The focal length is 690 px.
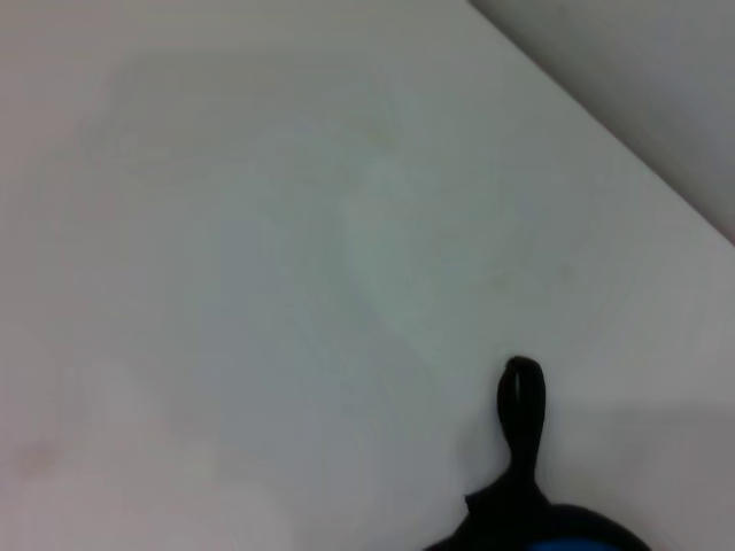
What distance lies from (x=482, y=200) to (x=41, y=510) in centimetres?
18.0

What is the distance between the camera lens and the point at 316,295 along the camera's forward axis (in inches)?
9.64

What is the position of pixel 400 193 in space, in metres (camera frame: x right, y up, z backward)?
(0.009, 0.032, -0.261)

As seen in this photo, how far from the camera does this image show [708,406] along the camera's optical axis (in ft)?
0.807

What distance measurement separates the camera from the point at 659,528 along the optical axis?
22.9cm

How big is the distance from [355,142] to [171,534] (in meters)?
0.150

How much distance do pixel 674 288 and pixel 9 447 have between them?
23.4 centimetres

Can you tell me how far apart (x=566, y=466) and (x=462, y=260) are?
79 millimetres

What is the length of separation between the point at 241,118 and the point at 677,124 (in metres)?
0.167

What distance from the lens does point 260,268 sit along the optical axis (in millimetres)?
246

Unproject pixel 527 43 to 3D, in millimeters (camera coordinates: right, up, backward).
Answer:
(66, 101, -302)

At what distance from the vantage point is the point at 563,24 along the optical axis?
0.279m

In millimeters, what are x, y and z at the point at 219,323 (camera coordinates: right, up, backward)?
(-53, -16, -238)

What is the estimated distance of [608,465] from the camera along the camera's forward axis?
235 mm

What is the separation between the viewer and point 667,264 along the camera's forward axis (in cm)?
26.4

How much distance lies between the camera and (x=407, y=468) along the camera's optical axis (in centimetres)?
22.8

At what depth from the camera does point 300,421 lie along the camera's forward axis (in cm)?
23.1

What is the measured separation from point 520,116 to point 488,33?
0.132ft
